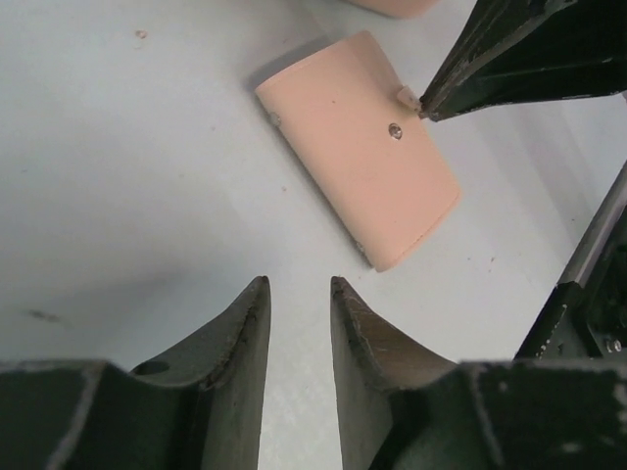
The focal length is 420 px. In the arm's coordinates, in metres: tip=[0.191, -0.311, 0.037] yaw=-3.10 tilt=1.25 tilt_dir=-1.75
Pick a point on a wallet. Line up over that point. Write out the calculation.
Wallet: pixel (355, 132)
Going straight down, the gripper lands at: (258, 298)
Error right in the image ~ 0.036 m
Error up in the image ~ 0.079 m
Image right, in the arm's axes = (cos(yaw), sin(yaw)) = (cos(-3.10), sin(-3.10)) = (-0.999, -0.042)
Image up, in the arm's axes = (-sin(yaw), cos(yaw)) = (0.042, -0.999)
Move = error right * image right + error up * image up = 0.036 * (-0.999, -0.042) + 0.079 * (0.042, -0.999) = (-0.033, -0.080) m
Target = tip + move = (0.191, -0.311) + (-0.033, -0.080) = (0.158, -0.391) m
Length of the move = sqrt((-0.033)**2 + (-0.080)**2) = 0.087 m
Lined up already (within 0.02 m)? 0.087 >= 0.02, so no
